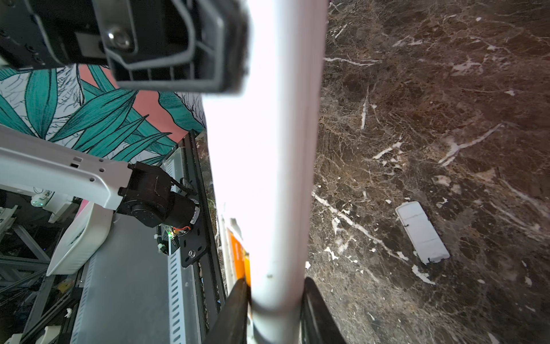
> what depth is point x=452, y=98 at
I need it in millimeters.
252 mm
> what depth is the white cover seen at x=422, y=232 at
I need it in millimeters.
209 mm
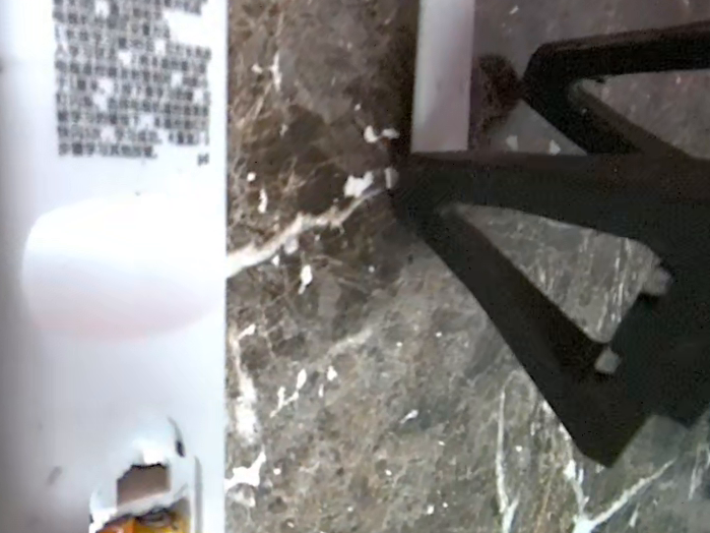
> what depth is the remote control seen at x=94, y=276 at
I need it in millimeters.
105 mm
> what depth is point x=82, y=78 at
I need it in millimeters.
103 mm
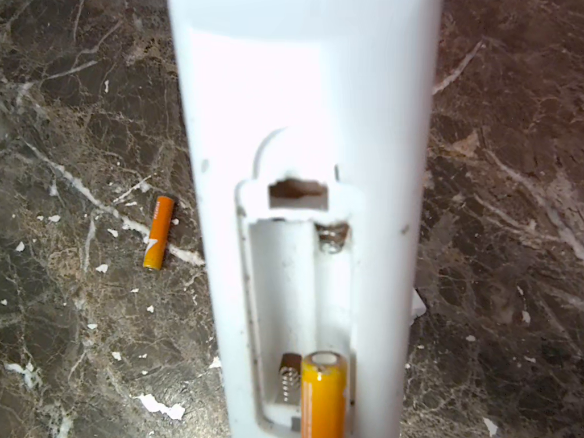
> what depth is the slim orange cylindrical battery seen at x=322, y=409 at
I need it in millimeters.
74 mm
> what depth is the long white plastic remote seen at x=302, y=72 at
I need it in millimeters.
71 mm
